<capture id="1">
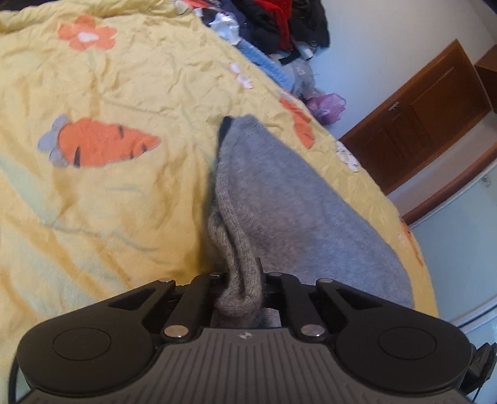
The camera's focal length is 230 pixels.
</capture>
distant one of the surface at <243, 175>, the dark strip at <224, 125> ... the dark strip at <224, 125>
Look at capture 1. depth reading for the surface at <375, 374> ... 3.8 cm
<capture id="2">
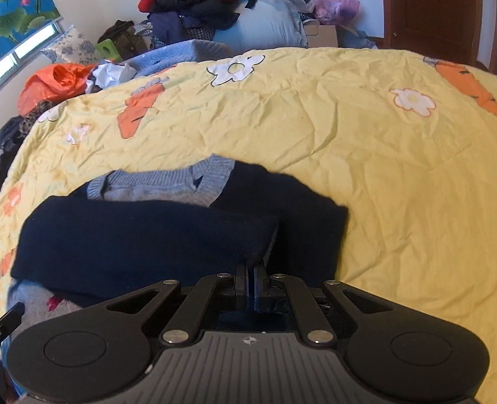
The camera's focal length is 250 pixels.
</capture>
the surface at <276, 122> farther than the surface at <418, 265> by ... 12.8 cm
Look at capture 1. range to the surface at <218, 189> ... 17.5 cm
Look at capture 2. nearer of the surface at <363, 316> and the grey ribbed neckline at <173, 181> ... the surface at <363, 316>
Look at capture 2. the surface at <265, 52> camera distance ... 39.5 cm
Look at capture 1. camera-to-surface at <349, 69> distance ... 172.1 cm
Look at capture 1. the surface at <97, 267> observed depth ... 10.3 cm
